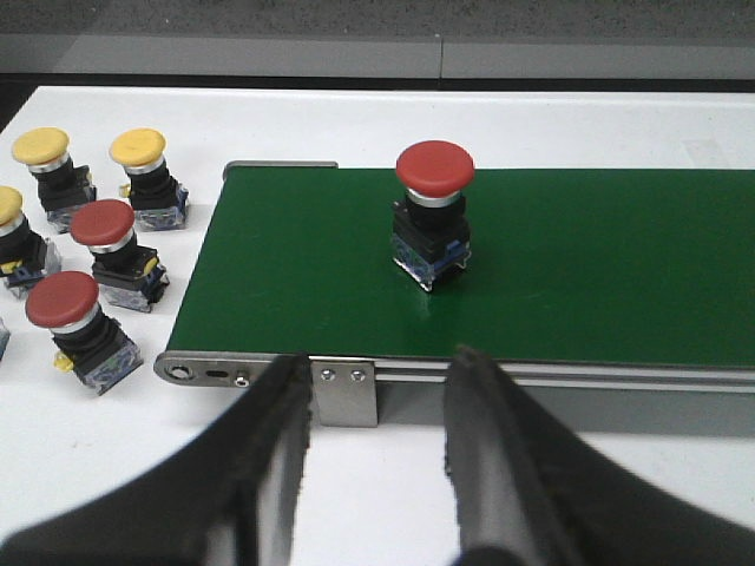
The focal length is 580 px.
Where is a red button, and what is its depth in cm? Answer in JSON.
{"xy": [437, 168], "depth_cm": 27.9}
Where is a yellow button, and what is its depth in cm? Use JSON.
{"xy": [137, 147], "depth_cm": 40.7}
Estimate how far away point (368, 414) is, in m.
0.331
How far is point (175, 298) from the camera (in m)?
0.413
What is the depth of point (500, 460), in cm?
8.9
